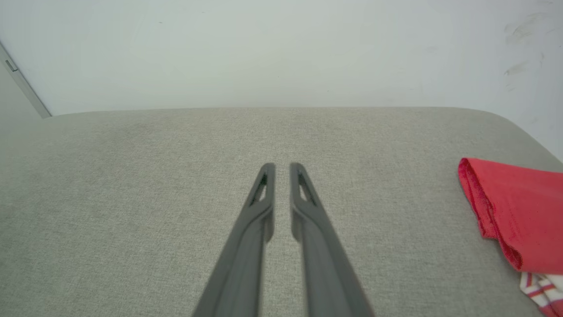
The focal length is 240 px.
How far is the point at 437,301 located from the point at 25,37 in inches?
43.48

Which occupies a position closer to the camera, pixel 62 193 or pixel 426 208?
pixel 426 208

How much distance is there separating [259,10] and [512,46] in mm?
578

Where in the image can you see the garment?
[530,213]

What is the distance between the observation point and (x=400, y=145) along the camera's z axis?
1.187ft

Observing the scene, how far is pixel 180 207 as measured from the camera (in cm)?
29.0

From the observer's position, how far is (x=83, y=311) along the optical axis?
216mm

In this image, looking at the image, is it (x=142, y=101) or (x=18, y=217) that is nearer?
(x=18, y=217)

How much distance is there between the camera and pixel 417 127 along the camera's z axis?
405 millimetres

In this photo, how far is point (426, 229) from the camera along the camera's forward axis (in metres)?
0.25

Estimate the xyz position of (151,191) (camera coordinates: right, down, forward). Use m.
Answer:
(-0.171, 0.044, 0.315)

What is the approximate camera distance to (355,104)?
653mm

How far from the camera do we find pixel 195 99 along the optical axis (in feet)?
2.32

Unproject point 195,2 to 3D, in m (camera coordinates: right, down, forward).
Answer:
(-0.200, -0.364, 0.550)

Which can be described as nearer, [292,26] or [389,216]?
[389,216]

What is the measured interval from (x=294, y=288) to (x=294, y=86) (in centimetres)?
52.7

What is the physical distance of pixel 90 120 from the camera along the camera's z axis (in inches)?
20.95

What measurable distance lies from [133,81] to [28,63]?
367 mm
